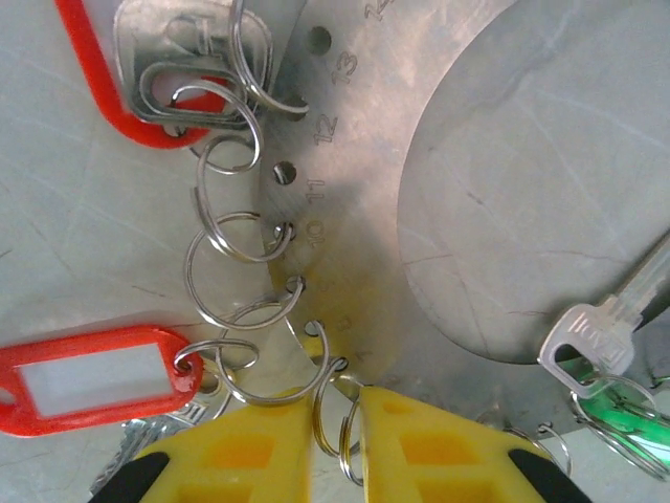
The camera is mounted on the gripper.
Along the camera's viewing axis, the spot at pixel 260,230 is 8.5 centimetres out.
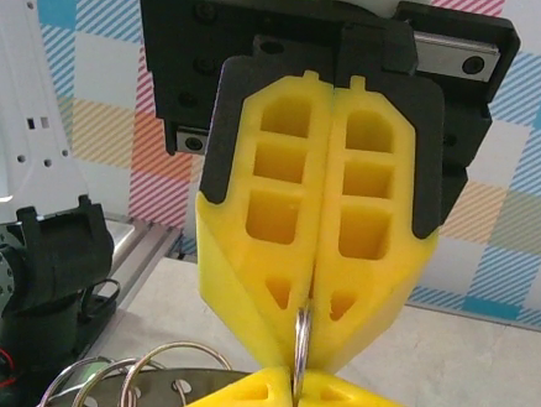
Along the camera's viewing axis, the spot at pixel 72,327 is 41.5 centimetres out.
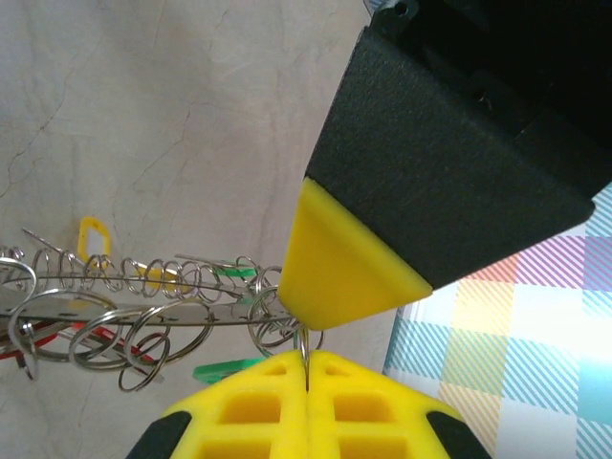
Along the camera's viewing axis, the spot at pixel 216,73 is 34.4 centimetres out.
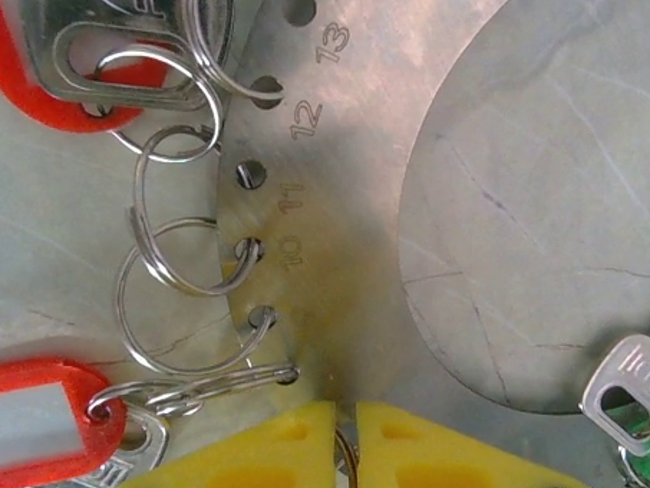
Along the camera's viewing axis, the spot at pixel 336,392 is 9.8 centimetres out.
